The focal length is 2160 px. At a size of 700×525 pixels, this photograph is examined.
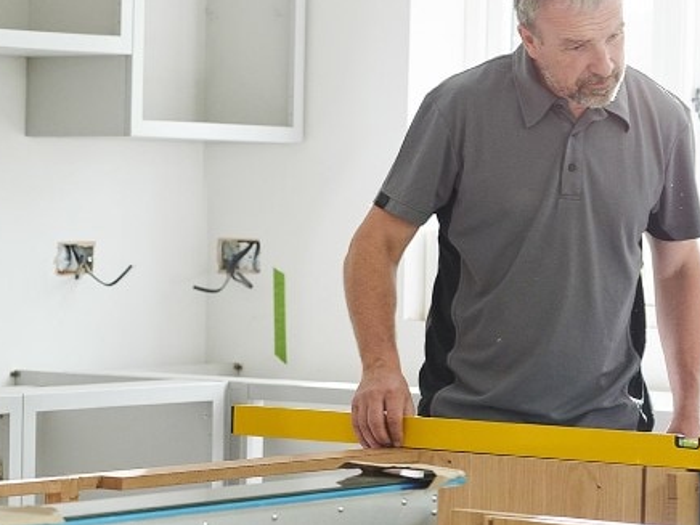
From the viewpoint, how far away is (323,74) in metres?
4.30

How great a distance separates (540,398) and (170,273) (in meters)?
2.13

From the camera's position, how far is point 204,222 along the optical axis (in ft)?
14.7

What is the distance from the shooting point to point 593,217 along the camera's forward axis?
2.37m

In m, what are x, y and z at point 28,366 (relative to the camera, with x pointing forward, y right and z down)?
(4.18, -0.62, 0.20)

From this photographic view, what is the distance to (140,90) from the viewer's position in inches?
154

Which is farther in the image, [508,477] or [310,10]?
[310,10]

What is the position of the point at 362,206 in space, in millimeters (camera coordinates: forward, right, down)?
(4238, 24, -110)

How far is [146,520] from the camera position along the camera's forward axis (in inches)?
65.7

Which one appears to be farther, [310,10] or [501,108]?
[310,10]

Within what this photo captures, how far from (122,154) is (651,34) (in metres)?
1.06

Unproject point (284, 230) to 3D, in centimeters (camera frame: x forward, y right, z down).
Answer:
(439, -13, -7)

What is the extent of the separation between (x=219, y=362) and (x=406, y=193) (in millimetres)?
2152

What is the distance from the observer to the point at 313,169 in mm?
4323

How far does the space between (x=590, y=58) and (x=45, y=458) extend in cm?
185

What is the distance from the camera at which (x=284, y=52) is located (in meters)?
4.31

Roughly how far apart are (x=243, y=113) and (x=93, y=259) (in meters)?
0.42

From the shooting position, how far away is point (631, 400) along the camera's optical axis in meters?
2.48

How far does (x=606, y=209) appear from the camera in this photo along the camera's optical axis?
2.38m

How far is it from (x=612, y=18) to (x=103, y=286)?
2.15m
